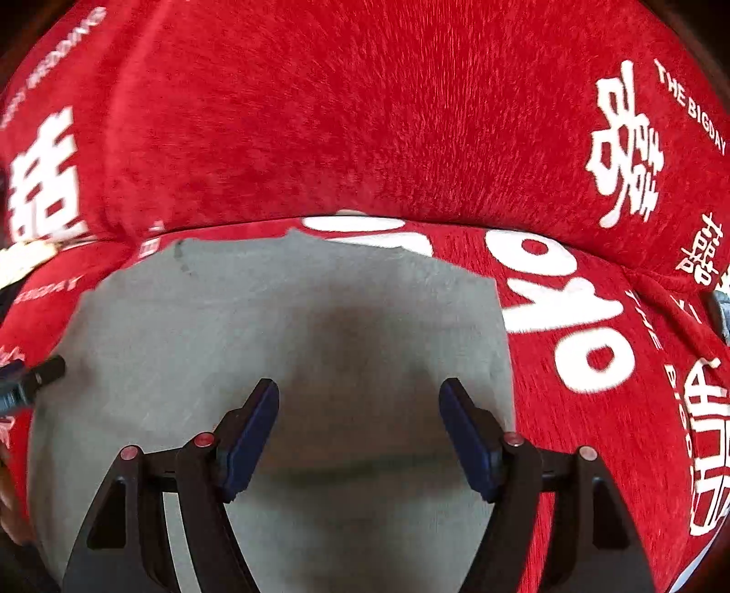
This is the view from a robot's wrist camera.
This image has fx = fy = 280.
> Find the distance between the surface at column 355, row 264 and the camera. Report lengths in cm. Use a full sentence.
Seen from the camera, the surface at column 355, row 264 lies at a depth of 22.1 centimeters.
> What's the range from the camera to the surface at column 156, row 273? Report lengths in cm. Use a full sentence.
The distance from the camera to the surface at column 156, row 273 comes out to 23.0 centimeters.
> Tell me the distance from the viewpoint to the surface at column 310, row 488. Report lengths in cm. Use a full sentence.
Relative to the camera, the surface at column 310, row 488 sits at a depth of 11.9 centimeters.
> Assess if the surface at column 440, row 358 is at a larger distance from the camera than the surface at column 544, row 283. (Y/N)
N
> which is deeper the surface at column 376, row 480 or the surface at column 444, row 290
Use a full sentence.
Comparing how far the surface at column 376, row 480 and the surface at column 444, row 290 are from the camera, the farther is the surface at column 444, row 290.
